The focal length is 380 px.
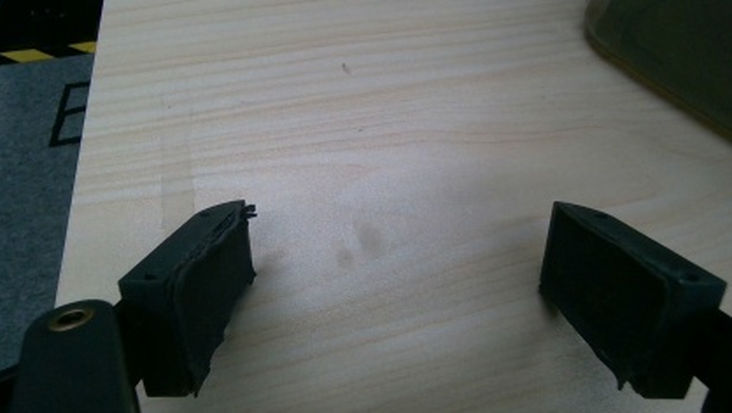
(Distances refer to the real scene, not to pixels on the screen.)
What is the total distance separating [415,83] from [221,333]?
10.3cm

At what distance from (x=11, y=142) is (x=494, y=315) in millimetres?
1179

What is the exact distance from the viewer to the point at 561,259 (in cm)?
8.4

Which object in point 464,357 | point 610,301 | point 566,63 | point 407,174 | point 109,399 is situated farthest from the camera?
point 566,63

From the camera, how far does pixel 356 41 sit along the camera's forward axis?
14.7 centimetres

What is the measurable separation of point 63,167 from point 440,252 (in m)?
1.030

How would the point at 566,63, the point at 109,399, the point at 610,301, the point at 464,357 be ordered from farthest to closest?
the point at 566,63 > the point at 464,357 > the point at 610,301 > the point at 109,399

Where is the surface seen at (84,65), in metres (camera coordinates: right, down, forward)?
(-0.745, -0.374, 0.999)

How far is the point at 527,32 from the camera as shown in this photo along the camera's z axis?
0.492 ft

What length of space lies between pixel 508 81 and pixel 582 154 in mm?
37

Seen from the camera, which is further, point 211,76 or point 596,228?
point 211,76

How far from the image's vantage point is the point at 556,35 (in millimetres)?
149

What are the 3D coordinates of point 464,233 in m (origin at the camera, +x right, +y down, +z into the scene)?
(0.028, 0.008, 0.109)

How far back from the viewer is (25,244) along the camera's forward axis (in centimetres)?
76.7

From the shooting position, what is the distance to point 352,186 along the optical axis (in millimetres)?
116

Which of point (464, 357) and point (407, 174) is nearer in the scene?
point (464, 357)

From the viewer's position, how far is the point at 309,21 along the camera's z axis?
0.153 meters

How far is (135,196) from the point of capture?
11.4 cm

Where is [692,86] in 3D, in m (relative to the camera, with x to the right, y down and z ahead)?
(0.116, -0.042, 0.133)

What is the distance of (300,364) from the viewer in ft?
0.302

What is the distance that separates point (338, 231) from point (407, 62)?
0.073 m

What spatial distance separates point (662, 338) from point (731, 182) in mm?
91
